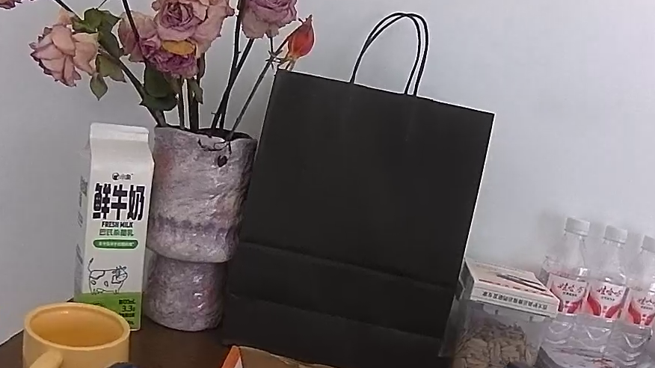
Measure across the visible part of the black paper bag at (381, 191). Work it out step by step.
Actual size ~ 24.8 cm
Endpoints: (253, 168), (473, 208)
Size in pixels = sqrt((473 - 253)**2 + (208 - 168)**2) = 224 px
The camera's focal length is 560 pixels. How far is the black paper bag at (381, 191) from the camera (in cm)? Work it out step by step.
Distance = focal length * actual size / size in pixels = 560 * 24.8 / 224 = 62.0 cm
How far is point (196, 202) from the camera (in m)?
0.62
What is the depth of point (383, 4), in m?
0.68
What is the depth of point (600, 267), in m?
0.68
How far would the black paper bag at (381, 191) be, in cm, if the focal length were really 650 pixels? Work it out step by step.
Distance = focal length * actual size / size in pixels = 650 * 24.8 / 224 = 72.0 cm
